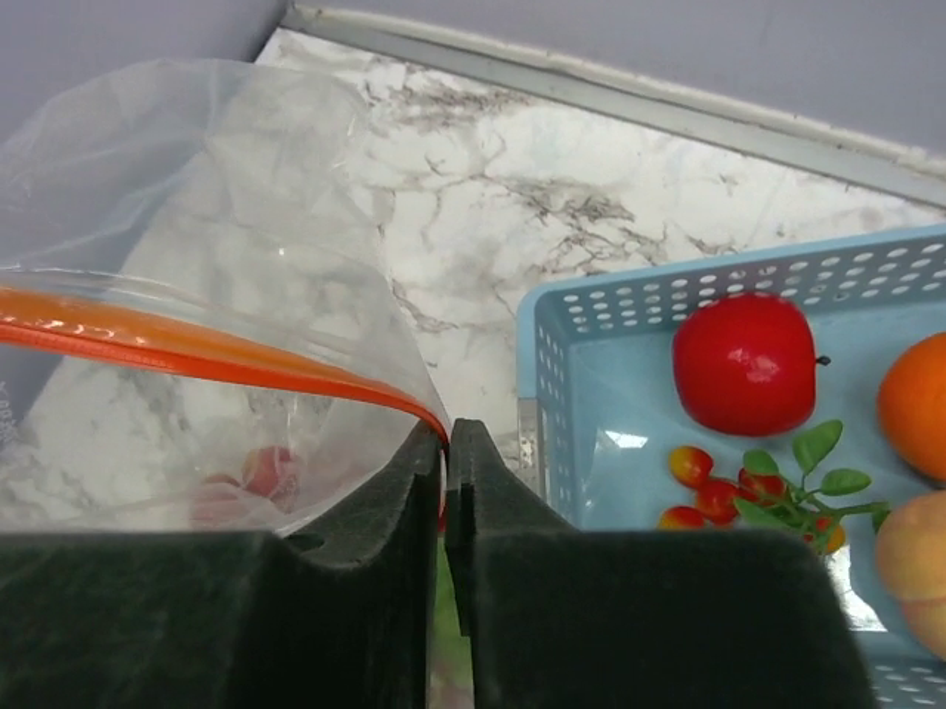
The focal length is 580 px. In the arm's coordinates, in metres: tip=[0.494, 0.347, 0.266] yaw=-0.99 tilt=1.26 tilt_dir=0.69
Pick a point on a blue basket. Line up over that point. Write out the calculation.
Blue basket: pixel (602, 420)
Where the gripper would land: (582, 515)
Offset right in the image ≈ 0.018 m
Offset up in the image ≈ 0.058 m
Image right, in the arm's axes = (cos(yaw), sin(yaw)) = (cos(-0.99), sin(-0.99)) = (0.549, -0.836)
Image up, in the arm's axes = (-sin(yaw), cos(yaw)) = (0.836, 0.549)
Move = offset right × image right + offset up × image up = 0.018 × (0.549, -0.836) + 0.058 × (0.836, 0.549) = (0.058, 0.017) m
Target = tip + move = (0.494, 0.347) + (0.058, 0.017) = (0.552, 0.364) m
Distance to move = √(0.058² + 0.017²) = 0.060 m
Already lined up (within 0.02 m)? 0.060 ≥ 0.02, so no
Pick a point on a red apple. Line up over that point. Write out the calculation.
Red apple: pixel (747, 361)
Where the gripper would land: (582, 515)
Offset right in the image ≈ 0.099 m
Offset up in the image ≈ 0.063 m
Image right, in the arm's axes = (cos(yaw), sin(yaw)) = (cos(-0.99), sin(-0.99)) = (0.549, -0.836)
Image up, in the arm's axes = (-sin(yaw), cos(yaw)) = (0.836, 0.549)
Move = offset right × image right + offset up × image up = 0.099 × (0.549, -0.836) + 0.063 × (0.836, 0.549) = (0.107, -0.048) m
Target = tip + move = (0.494, 0.347) + (0.107, -0.048) = (0.601, 0.299) m
Distance to move = √(0.107² + (-0.048)²) = 0.117 m
Already lined up (within 0.02 m)? 0.117 ≥ 0.02, so no
